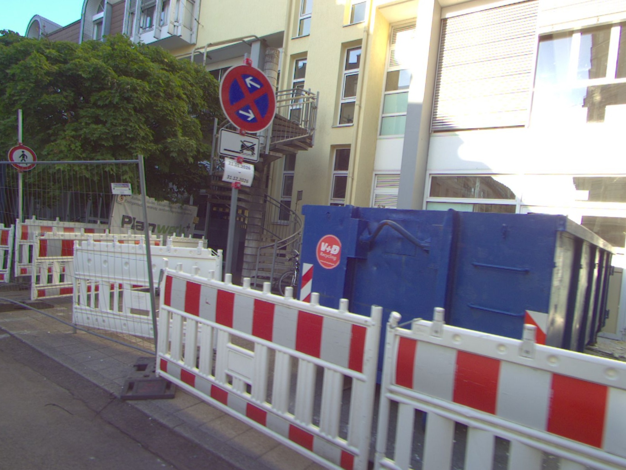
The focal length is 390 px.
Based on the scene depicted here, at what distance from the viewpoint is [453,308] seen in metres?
3.07

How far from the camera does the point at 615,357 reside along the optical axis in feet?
21.0

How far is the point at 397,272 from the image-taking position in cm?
343

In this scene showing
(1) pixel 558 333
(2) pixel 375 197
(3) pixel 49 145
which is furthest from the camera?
(2) pixel 375 197

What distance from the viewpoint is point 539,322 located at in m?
2.61

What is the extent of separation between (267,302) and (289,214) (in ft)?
12.9

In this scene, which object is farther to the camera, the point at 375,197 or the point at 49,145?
the point at 375,197

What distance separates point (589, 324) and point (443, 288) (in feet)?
9.86

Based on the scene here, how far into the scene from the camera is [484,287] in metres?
2.93

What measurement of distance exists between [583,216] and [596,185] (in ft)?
5.70

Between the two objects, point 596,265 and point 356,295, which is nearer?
point 356,295

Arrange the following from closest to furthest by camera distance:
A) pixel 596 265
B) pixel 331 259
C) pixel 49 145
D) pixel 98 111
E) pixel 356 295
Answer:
pixel 356 295, pixel 331 259, pixel 596 265, pixel 98 111, pixel 49 145

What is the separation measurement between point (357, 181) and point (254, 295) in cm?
421

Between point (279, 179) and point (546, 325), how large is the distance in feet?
34.1

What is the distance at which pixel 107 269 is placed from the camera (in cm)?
452

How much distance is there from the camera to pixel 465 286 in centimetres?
303

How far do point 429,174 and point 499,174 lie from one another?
68.3 inches

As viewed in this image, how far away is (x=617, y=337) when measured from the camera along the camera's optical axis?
25.8 feet

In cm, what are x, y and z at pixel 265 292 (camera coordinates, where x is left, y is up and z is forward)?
(108, -126, 870)

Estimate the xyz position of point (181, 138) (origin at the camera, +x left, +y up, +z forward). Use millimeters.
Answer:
(2696, 1914, 8075)

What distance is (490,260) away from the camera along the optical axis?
292 cm

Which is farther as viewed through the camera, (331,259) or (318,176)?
(318,176)

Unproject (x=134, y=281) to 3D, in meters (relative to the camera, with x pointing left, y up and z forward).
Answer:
(1.99, -0.50, 4.34)
